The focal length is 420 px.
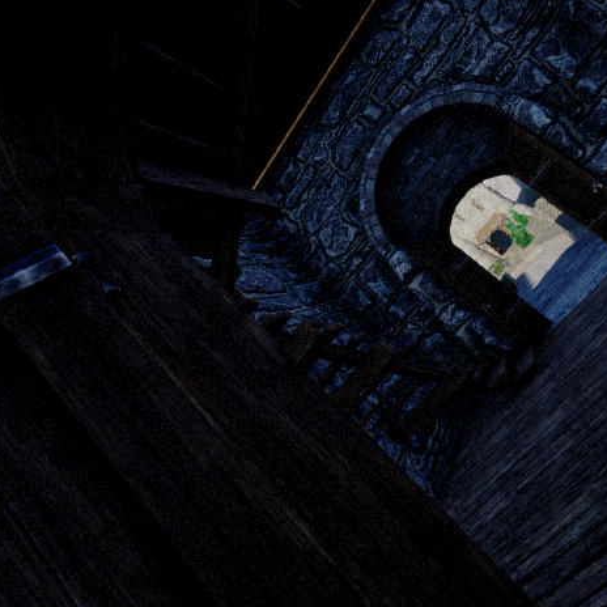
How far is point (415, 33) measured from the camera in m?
6.89

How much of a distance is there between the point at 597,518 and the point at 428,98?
6.64 meters

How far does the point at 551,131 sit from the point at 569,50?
131 cm

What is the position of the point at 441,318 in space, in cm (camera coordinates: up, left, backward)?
(-25, -240, -700)

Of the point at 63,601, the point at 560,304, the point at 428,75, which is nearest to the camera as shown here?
the point at 63,601

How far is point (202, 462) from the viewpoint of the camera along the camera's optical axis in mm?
645

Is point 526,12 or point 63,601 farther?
point 526,12

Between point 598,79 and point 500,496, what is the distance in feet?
20.3

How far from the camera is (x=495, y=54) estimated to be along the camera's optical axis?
6334mm

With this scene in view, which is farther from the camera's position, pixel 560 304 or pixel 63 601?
pixel 560 304

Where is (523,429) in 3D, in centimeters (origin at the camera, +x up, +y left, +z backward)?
(-128, -227, -412)

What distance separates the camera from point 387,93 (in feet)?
23.7

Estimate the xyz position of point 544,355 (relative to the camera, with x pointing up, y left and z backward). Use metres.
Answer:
(-0.73, -3.43, -5.62)

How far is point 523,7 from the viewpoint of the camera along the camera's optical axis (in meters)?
6.00

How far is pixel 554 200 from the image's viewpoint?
6.42 metres

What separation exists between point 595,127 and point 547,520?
19.5 feet

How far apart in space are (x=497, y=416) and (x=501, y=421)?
0.36m

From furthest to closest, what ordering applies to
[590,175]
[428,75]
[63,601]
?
[428,75] > [590,175] > [63,601]

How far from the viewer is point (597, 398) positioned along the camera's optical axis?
3.15m

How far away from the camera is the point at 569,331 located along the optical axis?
5.40 metres

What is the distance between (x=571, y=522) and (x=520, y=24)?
714 cm

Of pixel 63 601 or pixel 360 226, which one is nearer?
pixel 63 601

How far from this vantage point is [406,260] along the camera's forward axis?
7.18 meters
